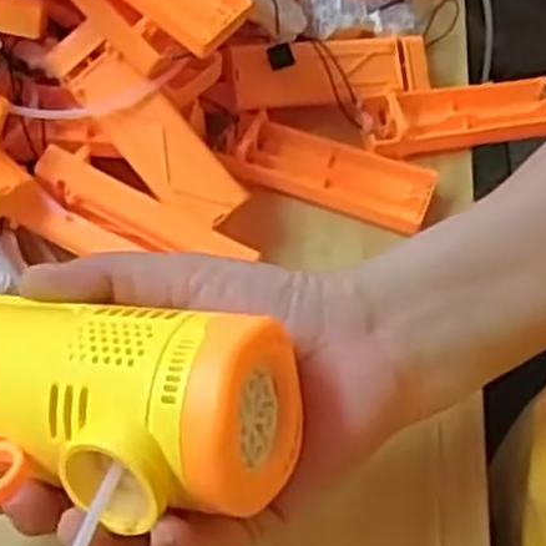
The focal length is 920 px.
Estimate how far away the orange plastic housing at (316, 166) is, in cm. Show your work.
Edges: (231, 136), (431, 205)
True size ~ 10.5 cm
Size in the image = sqrt((431 - 231)**2 + (205 - 136)**2) = 212 px
Depth = focal length * true size / size in the image = 920 * 10.5 / 212 = 45.6 cm
